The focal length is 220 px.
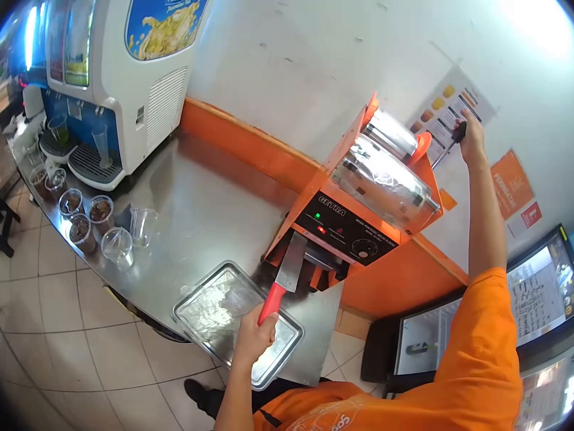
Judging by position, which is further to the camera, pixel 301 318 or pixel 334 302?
pixel 334 302

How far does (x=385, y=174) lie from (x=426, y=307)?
54.88 inches

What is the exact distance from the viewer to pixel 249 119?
2.432ft

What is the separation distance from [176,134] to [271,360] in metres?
0.92

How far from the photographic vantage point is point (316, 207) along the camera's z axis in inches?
16.73

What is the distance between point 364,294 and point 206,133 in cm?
147.9

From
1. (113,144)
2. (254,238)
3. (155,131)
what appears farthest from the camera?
(254,238)

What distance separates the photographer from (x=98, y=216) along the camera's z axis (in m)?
0.42

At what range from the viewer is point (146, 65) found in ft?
1.16

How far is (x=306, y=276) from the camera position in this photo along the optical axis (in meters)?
0.71

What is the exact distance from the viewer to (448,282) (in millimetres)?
1064

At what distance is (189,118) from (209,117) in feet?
0.33

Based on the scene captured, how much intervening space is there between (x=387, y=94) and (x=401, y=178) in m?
0.40

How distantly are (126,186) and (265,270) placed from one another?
1.860 feet

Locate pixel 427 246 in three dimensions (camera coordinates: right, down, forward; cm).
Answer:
(61.3, 13.6, 81.9)

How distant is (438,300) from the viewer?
1131mm

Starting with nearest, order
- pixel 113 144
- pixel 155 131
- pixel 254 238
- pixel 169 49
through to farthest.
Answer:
pixel 169 49 < pixel 113 144 < pixel 155 131 < pixel 254 238

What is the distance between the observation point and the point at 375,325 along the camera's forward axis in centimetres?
147.7

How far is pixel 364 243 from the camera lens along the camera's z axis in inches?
17.09

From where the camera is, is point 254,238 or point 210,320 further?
point 254,238

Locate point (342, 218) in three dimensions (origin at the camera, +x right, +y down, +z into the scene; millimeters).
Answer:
(106, 6, 417)

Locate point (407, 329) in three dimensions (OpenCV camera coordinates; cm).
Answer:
(83.3, 79.4, 122.5)

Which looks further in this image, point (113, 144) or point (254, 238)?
point (254, 238)
